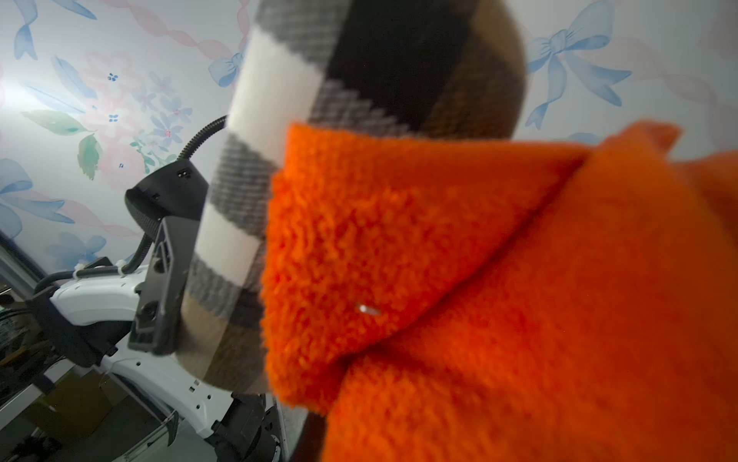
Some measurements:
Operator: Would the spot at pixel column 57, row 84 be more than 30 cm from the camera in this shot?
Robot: Yes
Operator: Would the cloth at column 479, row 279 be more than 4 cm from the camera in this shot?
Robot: Yes
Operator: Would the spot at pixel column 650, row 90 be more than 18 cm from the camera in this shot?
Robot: Yes
